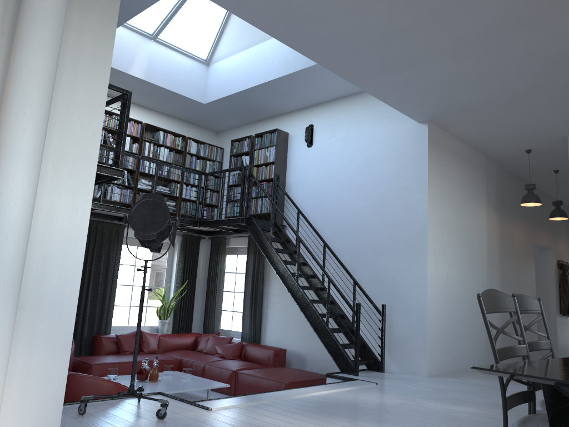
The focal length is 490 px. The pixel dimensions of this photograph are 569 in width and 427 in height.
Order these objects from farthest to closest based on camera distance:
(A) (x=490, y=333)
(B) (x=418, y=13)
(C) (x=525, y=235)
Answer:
(C) (x=525, y=235) > (B) (x=418, y=13) > (A) (x=490, y=333)

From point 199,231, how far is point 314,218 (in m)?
2.65

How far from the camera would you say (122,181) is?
806 cm

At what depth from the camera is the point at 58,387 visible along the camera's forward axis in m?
2.89

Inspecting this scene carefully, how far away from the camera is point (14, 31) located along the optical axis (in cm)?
290

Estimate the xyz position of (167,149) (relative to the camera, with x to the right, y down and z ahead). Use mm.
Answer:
(-2081, -791, 8761)

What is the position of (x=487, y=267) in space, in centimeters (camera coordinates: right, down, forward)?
(317, 116, 770)

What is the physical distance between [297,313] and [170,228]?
4.28 m

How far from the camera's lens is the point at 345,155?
758cm

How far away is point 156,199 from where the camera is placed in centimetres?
372

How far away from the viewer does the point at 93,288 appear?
7730mm

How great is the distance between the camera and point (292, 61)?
23.4ft

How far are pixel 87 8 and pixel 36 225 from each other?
1.47 m

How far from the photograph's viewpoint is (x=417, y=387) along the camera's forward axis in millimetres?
5234

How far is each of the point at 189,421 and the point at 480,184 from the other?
20.0ft

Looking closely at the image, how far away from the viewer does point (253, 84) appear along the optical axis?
7648 millimetres

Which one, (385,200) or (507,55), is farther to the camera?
(385,200)

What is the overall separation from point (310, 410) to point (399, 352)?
2.81m

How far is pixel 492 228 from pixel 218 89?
16.6 ft

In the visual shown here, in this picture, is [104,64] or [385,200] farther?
[385,200]

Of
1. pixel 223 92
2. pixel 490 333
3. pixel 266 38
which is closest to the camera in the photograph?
pixel 490 333

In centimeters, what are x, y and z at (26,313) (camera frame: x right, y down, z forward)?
(-147, 68, 281)

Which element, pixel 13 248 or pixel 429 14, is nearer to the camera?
pixel 13 248
